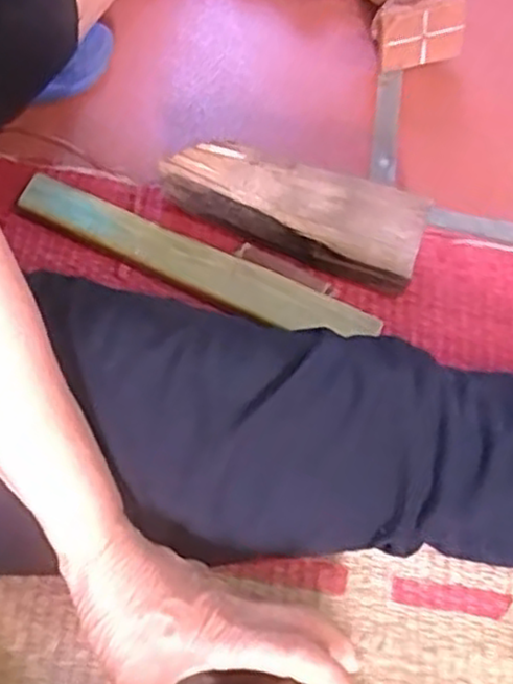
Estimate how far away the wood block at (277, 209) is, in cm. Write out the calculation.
Edges: (159, 164), (418, 253)
Actual size: about 20.8 cm
Size in the image = sqrt((418 - 159)^2 + (253 - 164)^2) = 274 px
Focal length: about 780 px
Distance from the camera = focal length * actual size / size in the image = 780 * 20.8 / 274 = 59.2 cm
